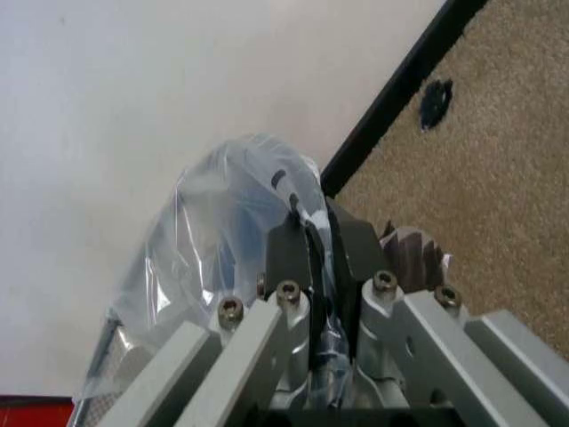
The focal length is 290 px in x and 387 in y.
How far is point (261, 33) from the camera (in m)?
0.363
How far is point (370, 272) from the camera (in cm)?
9.8
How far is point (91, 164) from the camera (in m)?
0.406
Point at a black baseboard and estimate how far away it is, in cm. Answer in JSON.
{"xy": [443, 31], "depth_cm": 40.4}
